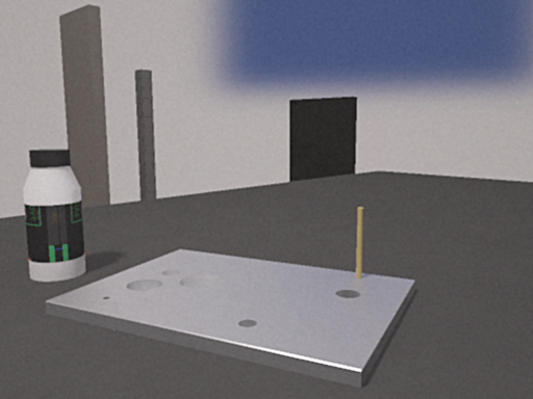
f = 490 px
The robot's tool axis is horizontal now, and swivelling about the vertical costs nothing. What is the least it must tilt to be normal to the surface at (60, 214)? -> 0°
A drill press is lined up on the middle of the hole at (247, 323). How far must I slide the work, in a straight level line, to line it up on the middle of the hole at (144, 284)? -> 0.103 m
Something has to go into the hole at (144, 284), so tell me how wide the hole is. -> 0.025 m
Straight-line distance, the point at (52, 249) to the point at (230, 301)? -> 0.161 m
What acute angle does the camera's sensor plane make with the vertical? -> 9°
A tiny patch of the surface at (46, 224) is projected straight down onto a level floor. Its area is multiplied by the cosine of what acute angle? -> 90°
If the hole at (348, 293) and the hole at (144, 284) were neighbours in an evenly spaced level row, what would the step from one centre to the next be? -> 0.144 m
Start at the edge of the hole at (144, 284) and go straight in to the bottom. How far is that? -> 0.007 m
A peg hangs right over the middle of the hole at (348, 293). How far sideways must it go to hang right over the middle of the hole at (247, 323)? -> 0.082 m
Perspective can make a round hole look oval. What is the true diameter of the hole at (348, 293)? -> 0.017 m
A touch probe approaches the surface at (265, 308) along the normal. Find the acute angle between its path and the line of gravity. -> 0°
